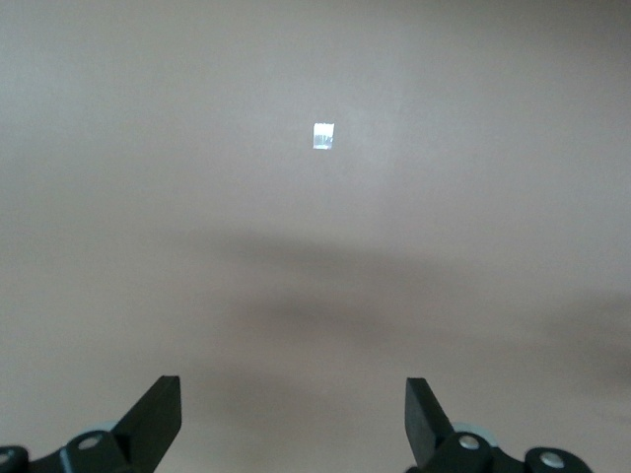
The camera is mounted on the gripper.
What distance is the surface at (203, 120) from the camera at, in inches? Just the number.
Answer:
19.0
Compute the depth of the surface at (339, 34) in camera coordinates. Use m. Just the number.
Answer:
0.453
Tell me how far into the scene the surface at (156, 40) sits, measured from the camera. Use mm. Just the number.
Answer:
466
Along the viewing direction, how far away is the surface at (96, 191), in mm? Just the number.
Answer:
508
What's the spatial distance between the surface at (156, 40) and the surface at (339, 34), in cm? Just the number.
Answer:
22.5
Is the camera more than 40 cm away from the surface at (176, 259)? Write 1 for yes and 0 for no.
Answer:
1
